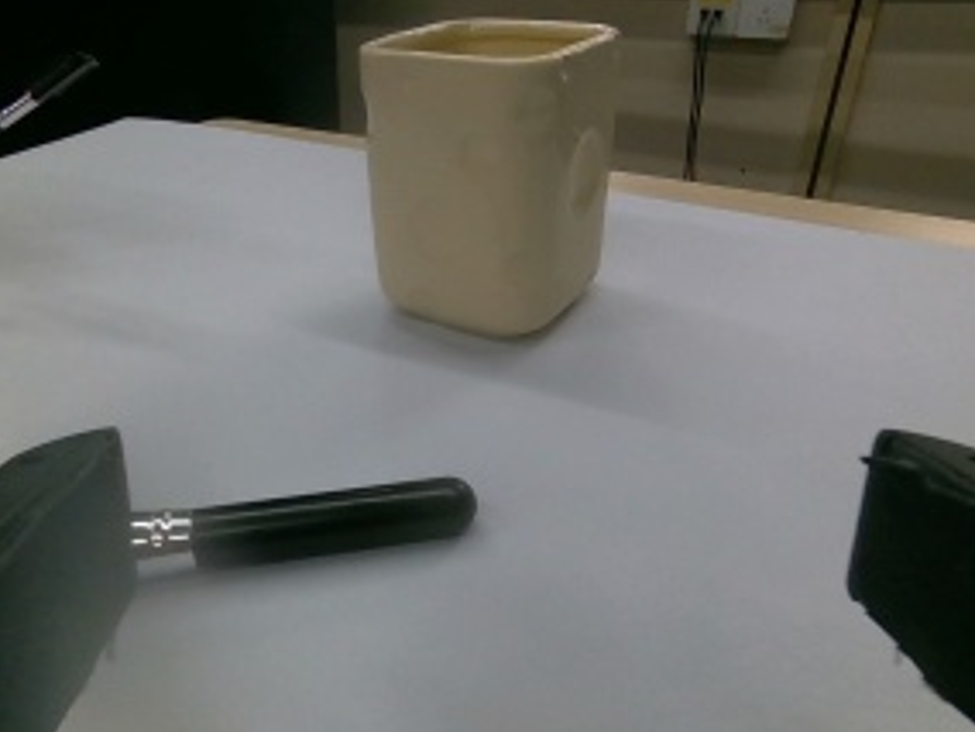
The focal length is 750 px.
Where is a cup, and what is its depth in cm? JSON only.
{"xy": [492, 170], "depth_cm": 26.1}
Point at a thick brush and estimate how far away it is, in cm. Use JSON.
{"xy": [317, 517], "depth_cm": 20.7}
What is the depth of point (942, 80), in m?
1.20
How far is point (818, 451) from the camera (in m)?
0.24
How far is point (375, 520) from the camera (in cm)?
20.8
